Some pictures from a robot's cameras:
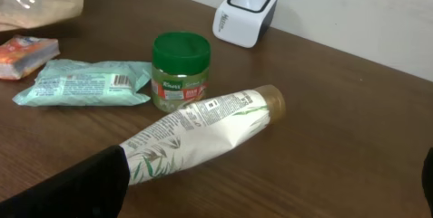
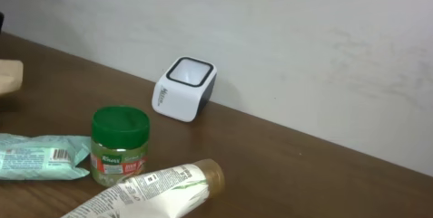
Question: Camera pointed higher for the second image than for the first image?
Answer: Yes

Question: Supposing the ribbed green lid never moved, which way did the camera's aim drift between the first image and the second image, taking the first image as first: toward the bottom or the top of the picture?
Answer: The top

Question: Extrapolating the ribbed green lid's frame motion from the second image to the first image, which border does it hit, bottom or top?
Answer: Top

